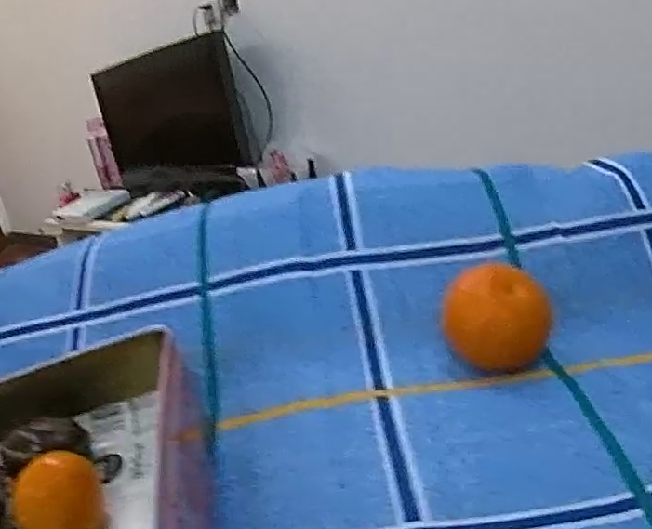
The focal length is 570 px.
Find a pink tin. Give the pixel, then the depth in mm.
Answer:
[192,505], 172 mm

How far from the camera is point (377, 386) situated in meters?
0.24

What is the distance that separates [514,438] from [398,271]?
0.11 m

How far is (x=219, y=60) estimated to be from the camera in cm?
160.4

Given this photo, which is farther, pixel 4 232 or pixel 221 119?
pixel 4 232

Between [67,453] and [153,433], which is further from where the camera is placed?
[153,433]

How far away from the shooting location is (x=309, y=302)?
282 millimetres

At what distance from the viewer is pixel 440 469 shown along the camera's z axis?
190 mm

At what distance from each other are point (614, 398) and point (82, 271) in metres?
0.29

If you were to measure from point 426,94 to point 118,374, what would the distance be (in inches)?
50.42

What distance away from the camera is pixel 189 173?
1.91m

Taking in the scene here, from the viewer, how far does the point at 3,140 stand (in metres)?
3.37

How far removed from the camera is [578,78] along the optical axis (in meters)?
1.12

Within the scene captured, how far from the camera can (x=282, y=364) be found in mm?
269

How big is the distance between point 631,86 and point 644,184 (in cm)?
95.9

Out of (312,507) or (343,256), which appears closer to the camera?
(312,507)

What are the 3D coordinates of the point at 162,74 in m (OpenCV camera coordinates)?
(-0.553, -0.647, 1.780)

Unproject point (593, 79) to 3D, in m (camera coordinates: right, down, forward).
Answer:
(0.550, -0.430, 1.097)
